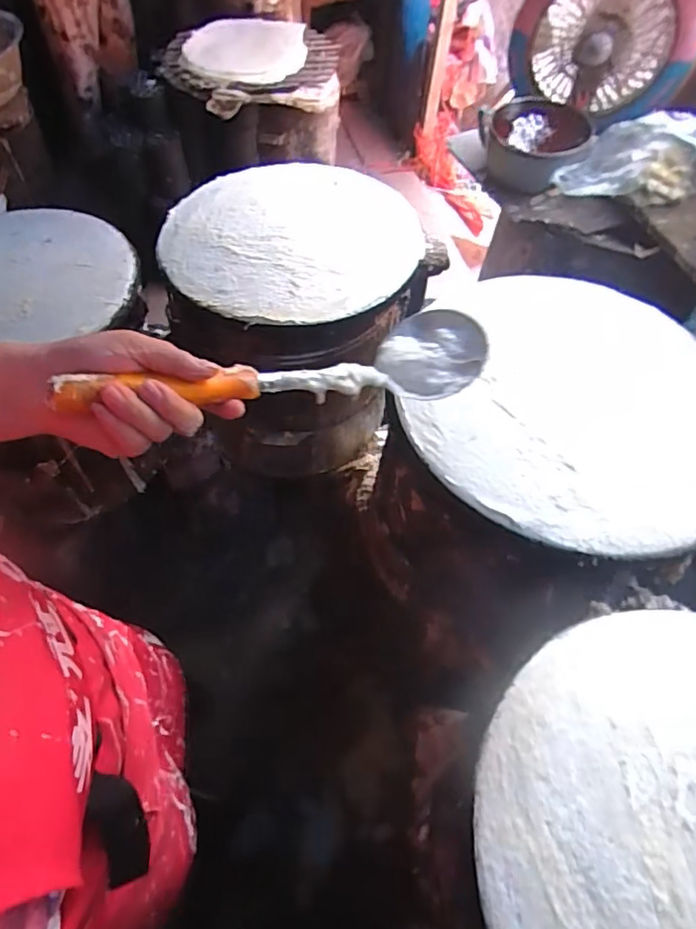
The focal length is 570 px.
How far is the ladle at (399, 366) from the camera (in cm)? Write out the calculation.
Opposite edges: (60, 376), (488, 358)
True span ≈ 33.3 cm
Span in the image = √((488 − 60)² + (376 − 358)²) = 428 px
Distance from the camera = focal length × true span ÷ span in the image = 570 × 33.3 ÷ 428 = 44.3 cm
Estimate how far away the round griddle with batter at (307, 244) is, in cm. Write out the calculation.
Opposite edges: (155, 246), (426, 246)
True span ≈ 40.1 cm
Span in the image = 426 − 155 = 271 px
Distance from the camera = focal length × true span ÷ span in the image = 570 × 40.1 ÷ 271 = 84.3 cm
